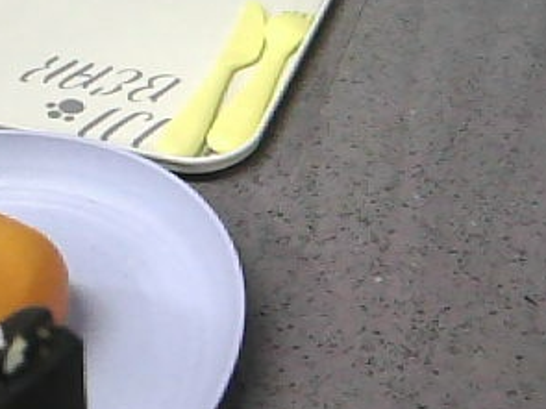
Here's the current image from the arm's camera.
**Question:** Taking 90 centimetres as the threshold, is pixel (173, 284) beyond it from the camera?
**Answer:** Nope.

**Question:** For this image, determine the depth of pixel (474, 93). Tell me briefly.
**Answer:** Approximately 52.2 centimetres.

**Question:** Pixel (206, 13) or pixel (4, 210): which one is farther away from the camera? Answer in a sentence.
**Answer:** The farther one is pixel (206, 13).

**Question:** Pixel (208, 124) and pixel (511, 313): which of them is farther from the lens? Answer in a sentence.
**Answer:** I think pixel (208, 124).

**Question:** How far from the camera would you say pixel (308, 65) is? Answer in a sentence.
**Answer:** Pixel (308, 65) sits about 54.0 centimetres away.

